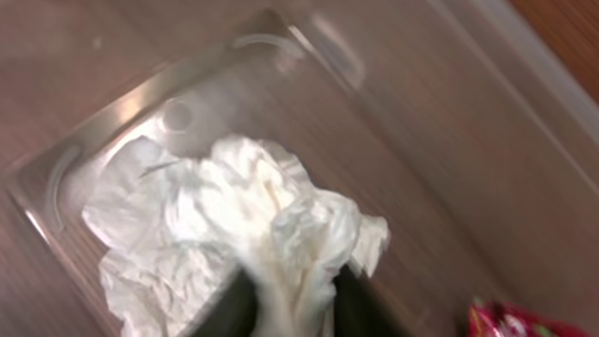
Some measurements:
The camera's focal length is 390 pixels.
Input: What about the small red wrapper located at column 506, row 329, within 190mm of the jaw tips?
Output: yes
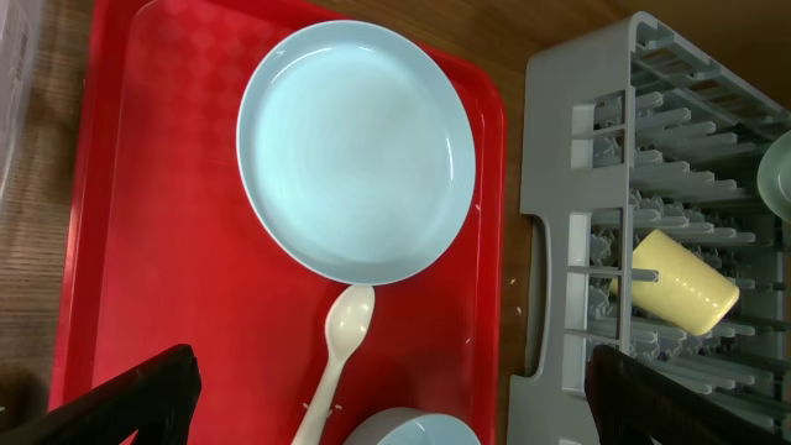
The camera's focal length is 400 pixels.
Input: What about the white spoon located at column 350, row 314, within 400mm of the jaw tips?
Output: yes
